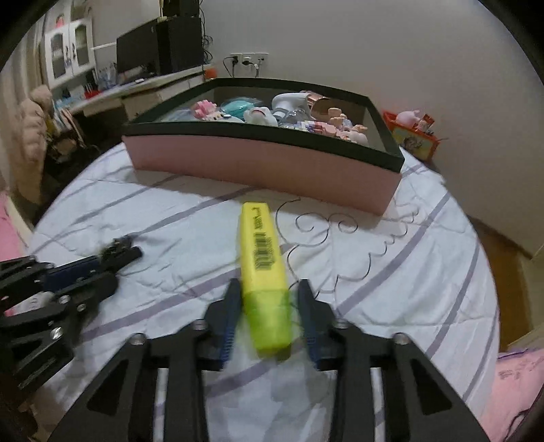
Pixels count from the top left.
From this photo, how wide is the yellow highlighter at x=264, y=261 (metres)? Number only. 0.025
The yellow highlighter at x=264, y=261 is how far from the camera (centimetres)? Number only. 12.0
